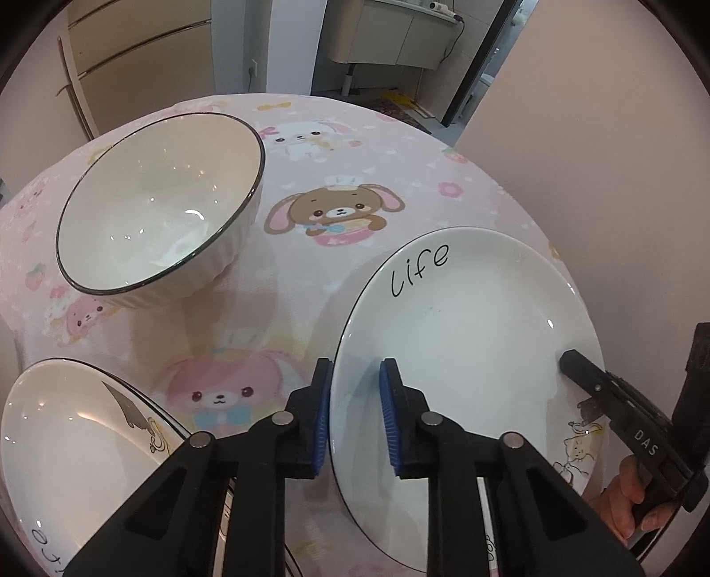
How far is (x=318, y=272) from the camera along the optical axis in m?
0.157

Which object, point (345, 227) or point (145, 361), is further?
point (345, 227)

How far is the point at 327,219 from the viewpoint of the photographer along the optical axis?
0.568 feet

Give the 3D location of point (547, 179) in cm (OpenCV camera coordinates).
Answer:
(27.3, -16.5, 28.6)

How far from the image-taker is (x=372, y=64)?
137.6 centimetres

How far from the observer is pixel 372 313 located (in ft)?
0.411

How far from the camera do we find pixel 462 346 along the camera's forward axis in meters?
0.151

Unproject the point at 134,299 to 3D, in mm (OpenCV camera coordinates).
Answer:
(-83, 1, 79)

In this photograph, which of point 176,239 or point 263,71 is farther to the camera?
point 263,71

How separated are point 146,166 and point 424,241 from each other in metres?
0.170

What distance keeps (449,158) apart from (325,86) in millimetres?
1768

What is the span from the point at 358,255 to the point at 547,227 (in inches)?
13.08

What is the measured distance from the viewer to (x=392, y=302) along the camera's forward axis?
136 millimetres

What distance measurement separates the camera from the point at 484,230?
0.512 feet

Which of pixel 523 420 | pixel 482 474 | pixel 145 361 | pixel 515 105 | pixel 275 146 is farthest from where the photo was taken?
pixel 515 105

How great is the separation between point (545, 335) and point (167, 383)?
0.244 m

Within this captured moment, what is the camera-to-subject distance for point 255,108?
21.4 centimetres

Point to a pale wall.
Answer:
[598, 156]
